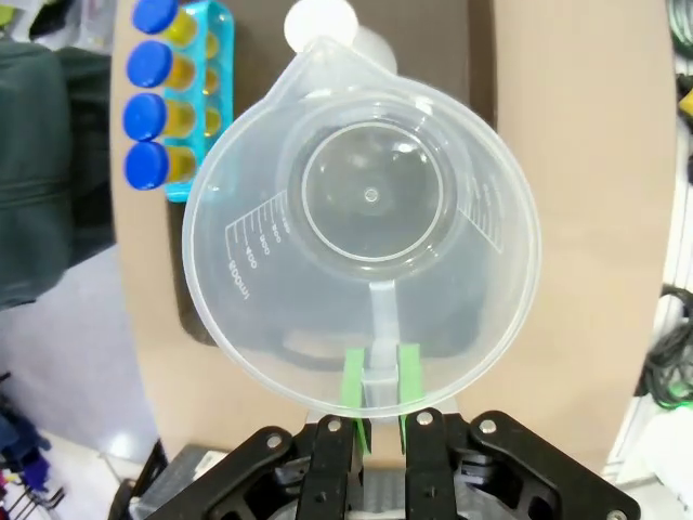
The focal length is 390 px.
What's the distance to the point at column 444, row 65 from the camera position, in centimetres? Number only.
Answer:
30.1
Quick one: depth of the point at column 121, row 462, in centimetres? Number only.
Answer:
174.9
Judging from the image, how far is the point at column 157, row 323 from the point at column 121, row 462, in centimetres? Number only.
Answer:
200.2
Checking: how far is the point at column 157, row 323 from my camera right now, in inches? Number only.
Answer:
15.8
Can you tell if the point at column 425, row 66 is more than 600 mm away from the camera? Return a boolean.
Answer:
False
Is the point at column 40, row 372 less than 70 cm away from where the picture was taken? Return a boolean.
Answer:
False
